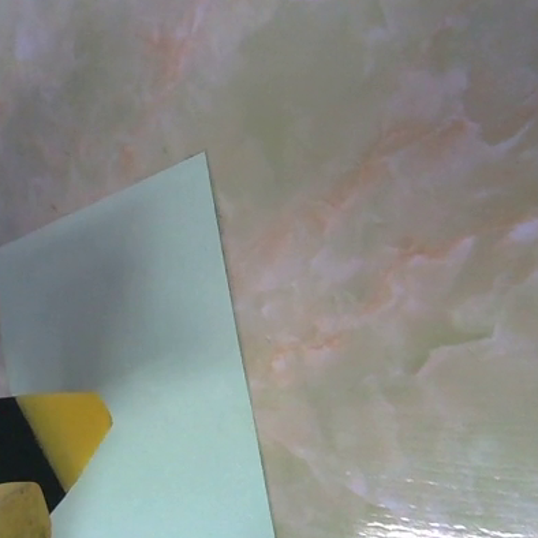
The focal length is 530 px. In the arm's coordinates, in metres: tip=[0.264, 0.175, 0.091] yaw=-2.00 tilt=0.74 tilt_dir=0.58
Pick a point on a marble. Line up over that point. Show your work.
Marble: at (470, 161)
Going straight down, the gripper lands at: (474, 399)
Error right in the picture ≈ 0.001 m
Error up in the picture ≈ 0.068 m
Picture right, in the arm's axes = (cos(yaw), sin(yaw)) = (cos(-2.00), sin(-2.00)) = (-0.416, -0.909)
Picture up, in the arm's axes = (-sin(yaw), cos(yaw)) = (0.909, -0.416)
Move = error right × picture right + error up × picture up = 0.001 × (-0.416, -0.909) + 0.068 × (0.909, -0.416) = (0.061, -0.029) m
Goal = tip + move = (0.264, 0.175) + (0.061, -0.029) = (0.325, 0.146) m
Distance to move = √(0.061² + (-0.029)²) = 0.068 m
Lined up already (within 0.02 m)? 0.068 ≥ 0.02, so no
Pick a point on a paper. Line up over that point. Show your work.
Paper: at (112, 296)
Going straight down, the gripper lands at: (474, 399)
Error right in the picture ≈ -0.173 m
Error up in the picture ≈ 0.027 m
Picture right, in the arm's axes = (cos(yaw), sin(yaw)) = (cos(-2.00), sin(-2.00)) = (-0.416, -0.909)
Picture up, in the arm's axes = (-sin(yaw), cos(yaw)) = (0.909, -0.416)
Move = error right × picture right + error up × picture up = -0.173 × (-0.416, -0.909) + 0.027 × (0.909, -0.416) = (0.097, 0.146) m
Goal = tip + move = (0.264, 0.175) + (0.097, 0.146) = (0.361, 0.321) m
Distance to move = √(0.097² + 0.146²) = 0.175 m
Lined up already (within 0.02 m)? 0.175 ≥ 0.02, so no
